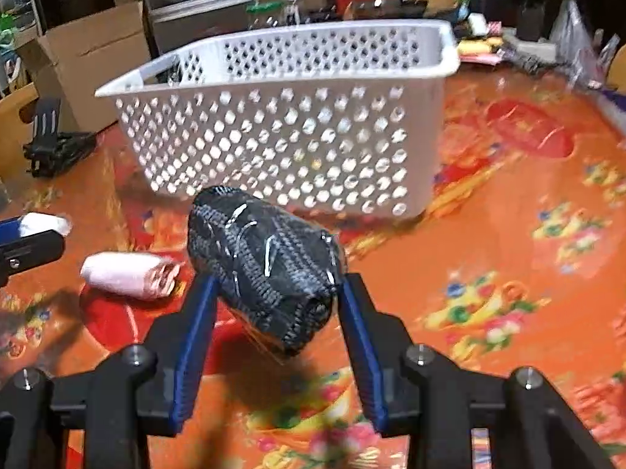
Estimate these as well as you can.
Query: I'd like to know the width of the dark rolled cloth. Give it in centimetres. Number only.
Result: 4.0
Query: Depth of the pink roll from the viewer? Give it in centimetres. Number only.
Result: 23.6
Query: Camera-to-tablecloth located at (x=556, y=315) range? Give it in centimetres. Number only.
Result: 17.6
Query: If I'm looking through this camera, how far away is the dark rolled cloth? Give it in centimetres. Number only.
Result: 11.6
